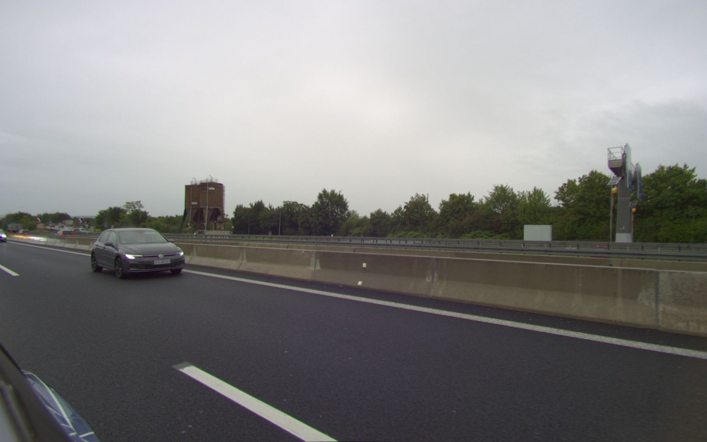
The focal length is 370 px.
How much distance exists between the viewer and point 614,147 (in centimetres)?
2902

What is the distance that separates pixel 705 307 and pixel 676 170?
191 ft

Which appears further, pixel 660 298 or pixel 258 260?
pixel 258 260

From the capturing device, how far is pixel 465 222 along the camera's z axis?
245 feet

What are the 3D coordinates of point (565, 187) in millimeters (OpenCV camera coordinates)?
(36810, -5329, 62185)

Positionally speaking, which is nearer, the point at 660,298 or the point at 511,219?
the point at 660,298

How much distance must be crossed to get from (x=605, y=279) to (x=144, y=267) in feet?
39.5

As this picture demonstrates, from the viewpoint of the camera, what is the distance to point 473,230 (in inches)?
2912

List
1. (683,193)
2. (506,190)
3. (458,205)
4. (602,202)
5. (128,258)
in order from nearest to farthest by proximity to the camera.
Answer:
(128,258), (683,193), (602,202), (506,190), (458,205)

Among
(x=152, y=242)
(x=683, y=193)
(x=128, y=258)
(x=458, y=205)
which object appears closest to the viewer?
(x=128, y=258)

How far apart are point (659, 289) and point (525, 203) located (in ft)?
221

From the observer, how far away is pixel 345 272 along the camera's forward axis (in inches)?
353

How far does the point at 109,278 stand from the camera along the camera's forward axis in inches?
432

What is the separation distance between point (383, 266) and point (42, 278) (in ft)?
35.0

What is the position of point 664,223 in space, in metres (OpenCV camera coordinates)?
(40.49, 0.43, 47.01)

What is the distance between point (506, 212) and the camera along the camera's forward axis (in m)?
68.2

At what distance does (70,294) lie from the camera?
333 inches

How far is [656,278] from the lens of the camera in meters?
5.18

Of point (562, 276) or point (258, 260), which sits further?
point (258, 260)

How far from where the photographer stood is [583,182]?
188ft

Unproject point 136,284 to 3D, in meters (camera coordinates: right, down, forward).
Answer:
(-6.27, 1.87, 10.89)

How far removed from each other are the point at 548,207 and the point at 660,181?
57.8 feet

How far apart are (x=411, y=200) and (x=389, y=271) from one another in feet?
176
